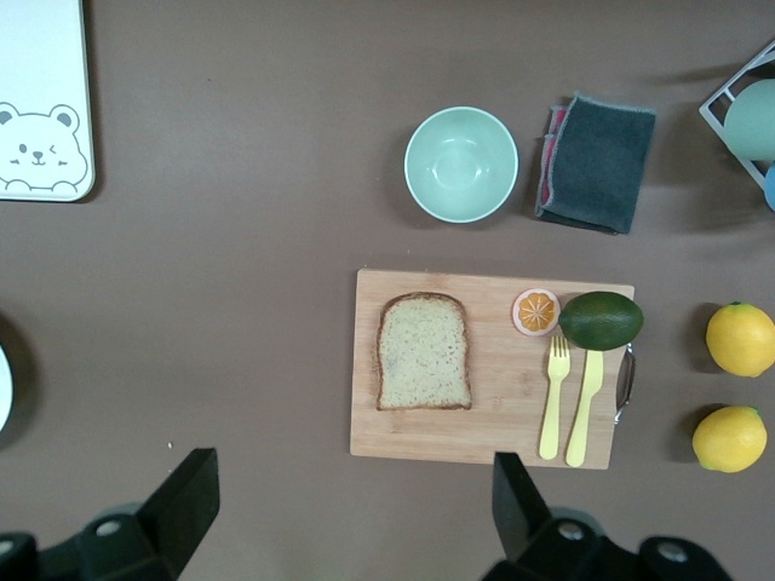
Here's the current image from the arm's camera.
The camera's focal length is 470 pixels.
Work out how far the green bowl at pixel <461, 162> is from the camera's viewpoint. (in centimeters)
~53.3 cm
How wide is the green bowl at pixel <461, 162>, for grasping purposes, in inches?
~4.7 in
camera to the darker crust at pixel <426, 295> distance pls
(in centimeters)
~56.0 cm
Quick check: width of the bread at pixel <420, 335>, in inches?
~4.3 in
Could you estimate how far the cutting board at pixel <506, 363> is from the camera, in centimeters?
~57.1 cm
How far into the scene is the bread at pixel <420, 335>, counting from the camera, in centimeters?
~56.8 cm
